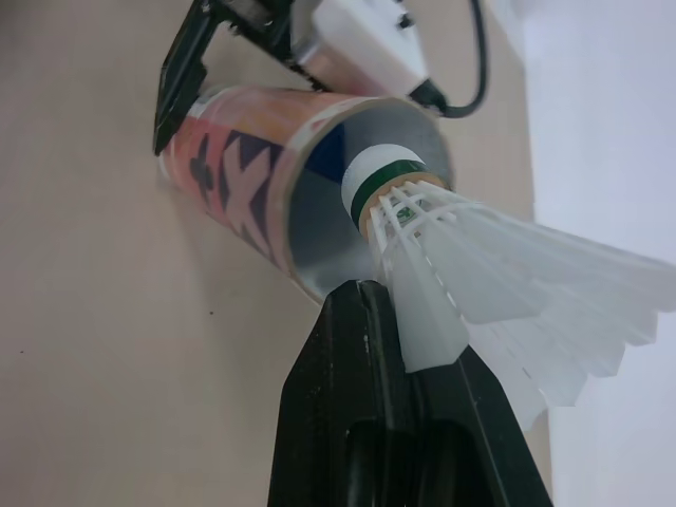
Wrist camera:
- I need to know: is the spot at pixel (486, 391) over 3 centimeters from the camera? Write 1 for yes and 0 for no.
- 1
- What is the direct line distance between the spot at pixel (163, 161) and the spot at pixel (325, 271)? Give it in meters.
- I'd say 0.145 meters.
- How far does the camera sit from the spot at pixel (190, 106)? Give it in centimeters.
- I'd say 19.6 centimeters.
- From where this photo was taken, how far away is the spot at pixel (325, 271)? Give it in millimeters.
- It's about 119 millimeters away.
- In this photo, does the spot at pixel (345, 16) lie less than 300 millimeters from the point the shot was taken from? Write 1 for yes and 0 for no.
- 1
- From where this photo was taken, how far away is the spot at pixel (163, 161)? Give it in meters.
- Estimated at 0.219 meters.
